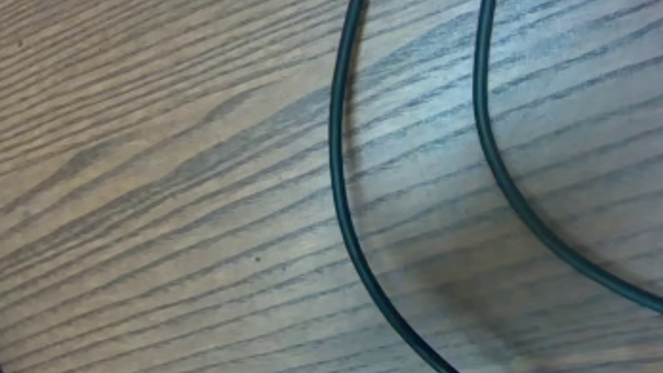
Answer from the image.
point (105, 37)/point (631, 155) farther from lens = point (105, 37)
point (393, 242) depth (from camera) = 22.9 centimeters
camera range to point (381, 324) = 23.1 centimeters
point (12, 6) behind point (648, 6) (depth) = 6.2 centimeters
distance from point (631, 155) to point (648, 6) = 4.6 centimeters
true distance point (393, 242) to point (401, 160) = 3.0 centimeters
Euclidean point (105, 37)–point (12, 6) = 5.2 centimeters
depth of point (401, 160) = 22.6 centimeters
